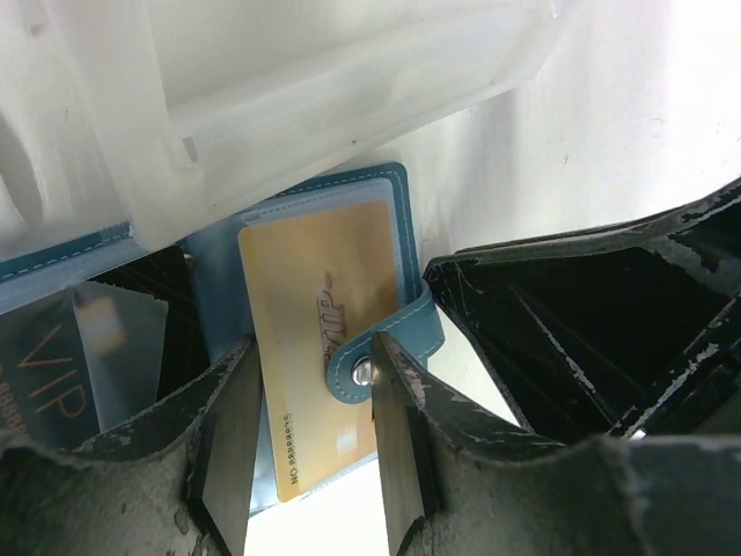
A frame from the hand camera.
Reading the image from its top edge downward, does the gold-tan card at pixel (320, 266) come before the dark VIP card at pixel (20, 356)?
yes
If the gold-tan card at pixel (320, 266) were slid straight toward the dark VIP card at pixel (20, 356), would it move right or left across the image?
left
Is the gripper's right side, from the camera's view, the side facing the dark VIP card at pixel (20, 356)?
no
